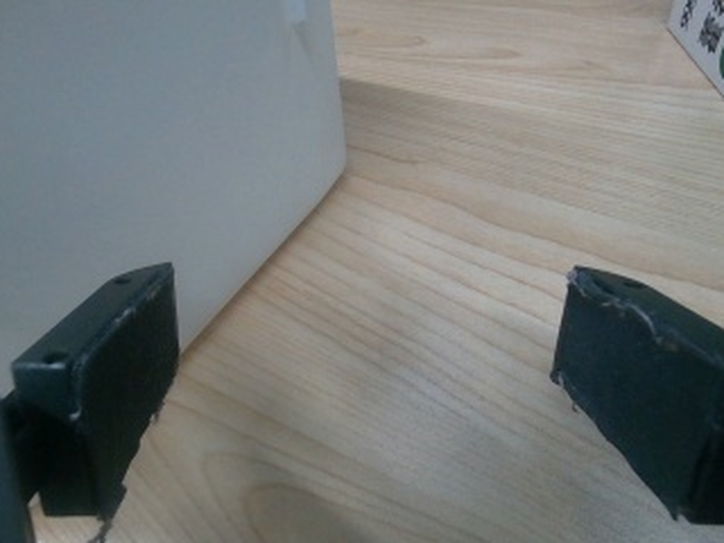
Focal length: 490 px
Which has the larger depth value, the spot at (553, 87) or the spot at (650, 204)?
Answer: The more distant is the spot at (553, 87).
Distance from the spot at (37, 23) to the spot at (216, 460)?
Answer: Looks like 10.0 cm.
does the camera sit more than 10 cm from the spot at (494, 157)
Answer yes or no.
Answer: Yes
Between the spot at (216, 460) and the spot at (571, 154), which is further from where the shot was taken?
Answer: The spot at (571, 154) is further away.
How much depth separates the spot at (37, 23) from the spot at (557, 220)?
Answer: That's about 8.9 cm.
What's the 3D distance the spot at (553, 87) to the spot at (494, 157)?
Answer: It comes to 5.6 cm.
